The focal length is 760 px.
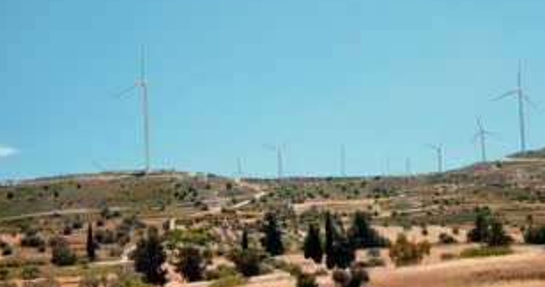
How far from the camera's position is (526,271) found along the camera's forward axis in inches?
2301

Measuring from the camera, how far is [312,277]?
62487mm

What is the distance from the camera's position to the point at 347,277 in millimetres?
62521

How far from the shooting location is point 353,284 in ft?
202

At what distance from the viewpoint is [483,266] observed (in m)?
62.4

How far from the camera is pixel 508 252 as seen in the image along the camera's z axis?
76.0 meters

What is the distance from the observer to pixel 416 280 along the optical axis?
62448 millimetres

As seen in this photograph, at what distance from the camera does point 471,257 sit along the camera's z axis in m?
74.7

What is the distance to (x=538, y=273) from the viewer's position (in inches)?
2271
